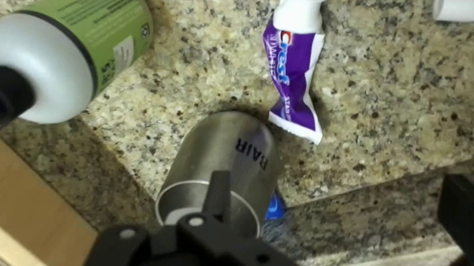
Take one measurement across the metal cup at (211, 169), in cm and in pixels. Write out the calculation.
Real size ≈ 8.3 cm
Edges: (173, 162), (276, 183)
Apparent size = √((276 − 173)² + (183 − 162)²) = 105 px
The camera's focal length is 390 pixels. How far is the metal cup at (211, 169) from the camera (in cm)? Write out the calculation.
Distance from the camera = focal length × real size ÷ apparent size = 390 × 8.3 ÷ 105 = 30.8 cm
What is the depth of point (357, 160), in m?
0.359
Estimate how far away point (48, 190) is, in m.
0.337
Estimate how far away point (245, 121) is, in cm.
32.2
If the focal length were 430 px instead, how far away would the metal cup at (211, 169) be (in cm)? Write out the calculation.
Distance from the camera = focal length × real size ÷ apparent size = 430 × 8.3 ÷ 105 = 34.0 cm
